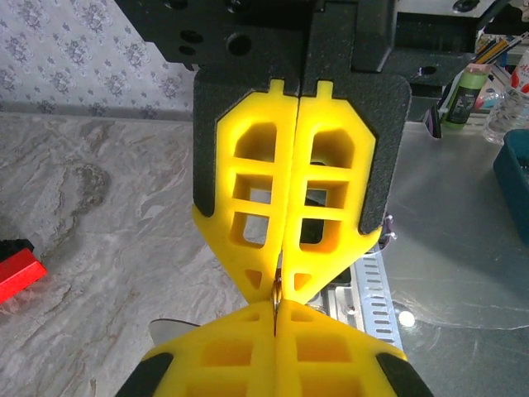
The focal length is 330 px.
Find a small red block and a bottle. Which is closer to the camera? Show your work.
Small red block: pixel (21, 269), depth ≈ 37.8 cm
Bottle: pixel (509, 113), depth ≈ 58.7 cm
Depths: 37.8 < 58.7
Closer to the camera: small red block
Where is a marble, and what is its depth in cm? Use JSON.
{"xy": [96, 190], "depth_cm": 50.9}
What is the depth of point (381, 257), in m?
0.446
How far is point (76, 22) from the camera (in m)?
0.591
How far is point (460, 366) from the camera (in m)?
0.352
